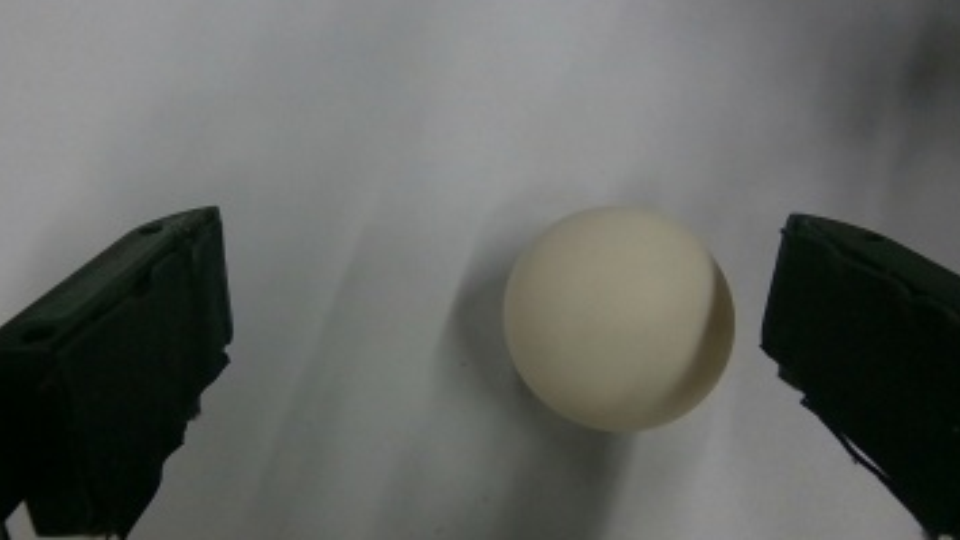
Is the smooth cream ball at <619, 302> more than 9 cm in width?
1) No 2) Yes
1
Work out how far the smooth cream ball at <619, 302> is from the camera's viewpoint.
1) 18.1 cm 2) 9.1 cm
2
